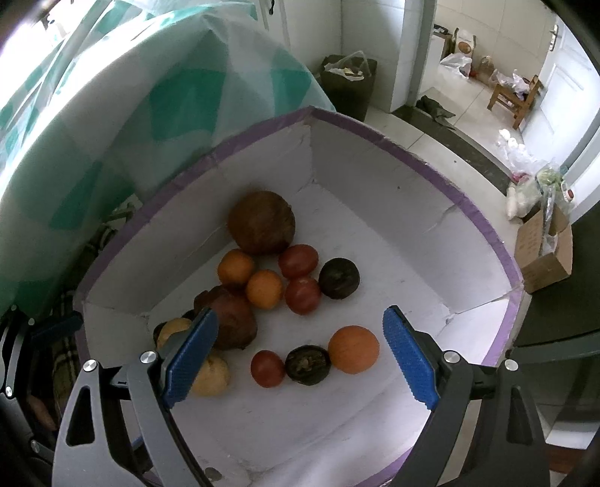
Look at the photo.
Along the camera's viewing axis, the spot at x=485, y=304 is 15.2 cm out.
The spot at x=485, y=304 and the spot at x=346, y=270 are 13.8 cm apart.
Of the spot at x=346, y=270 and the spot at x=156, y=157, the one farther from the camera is the spot at x=346, y=270.
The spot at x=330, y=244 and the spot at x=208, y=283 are 14.4 cm apart.
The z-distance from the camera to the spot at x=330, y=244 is 25.0 cm.
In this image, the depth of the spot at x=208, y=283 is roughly 24.5 cm.
